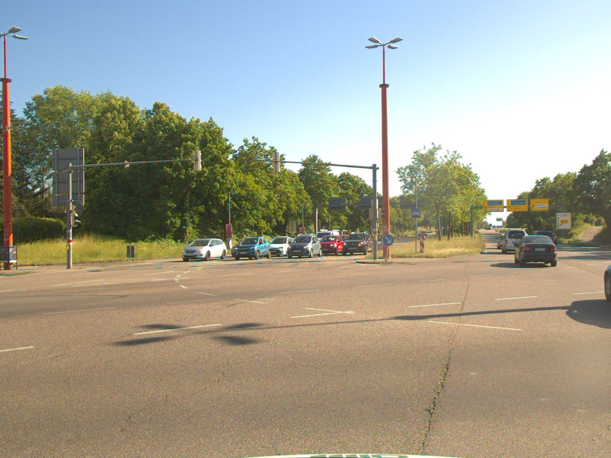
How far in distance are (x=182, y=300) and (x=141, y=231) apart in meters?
43.9

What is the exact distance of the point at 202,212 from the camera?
63110 mm

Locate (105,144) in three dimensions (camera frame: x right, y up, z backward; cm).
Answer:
(-2371, 960, -7411)

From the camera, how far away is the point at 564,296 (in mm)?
14559

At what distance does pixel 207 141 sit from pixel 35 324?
49054mm

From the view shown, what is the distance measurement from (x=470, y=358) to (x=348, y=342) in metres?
1.82

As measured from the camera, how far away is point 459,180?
7349cm

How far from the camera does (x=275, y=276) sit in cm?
2174

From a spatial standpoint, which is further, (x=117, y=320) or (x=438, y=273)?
(x=438, y=273)

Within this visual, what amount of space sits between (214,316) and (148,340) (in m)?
2.43

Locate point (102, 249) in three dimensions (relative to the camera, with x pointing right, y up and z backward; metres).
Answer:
(-15.99, -1.53, -49.28)

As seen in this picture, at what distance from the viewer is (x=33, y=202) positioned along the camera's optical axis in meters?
81.1

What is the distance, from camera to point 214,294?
1529 centimetres

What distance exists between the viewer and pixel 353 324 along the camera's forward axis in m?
9.97

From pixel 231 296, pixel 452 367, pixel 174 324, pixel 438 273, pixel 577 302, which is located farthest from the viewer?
pixel 438 273

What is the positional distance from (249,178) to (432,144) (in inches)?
850

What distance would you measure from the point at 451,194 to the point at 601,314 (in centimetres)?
6205

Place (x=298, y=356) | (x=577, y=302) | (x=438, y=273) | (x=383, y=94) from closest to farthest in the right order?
(x=298, y=356), (x=577, y=302), (x=438, y=273), (x=383, y=94)

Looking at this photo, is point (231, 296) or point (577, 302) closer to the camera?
point (577, 302)

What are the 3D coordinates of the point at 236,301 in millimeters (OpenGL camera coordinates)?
(-1534, -1537, -13799)

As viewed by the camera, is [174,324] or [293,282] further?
[293,282]

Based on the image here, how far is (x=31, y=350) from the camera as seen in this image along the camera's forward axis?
26.5ft

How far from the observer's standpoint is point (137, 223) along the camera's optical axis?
186 ft
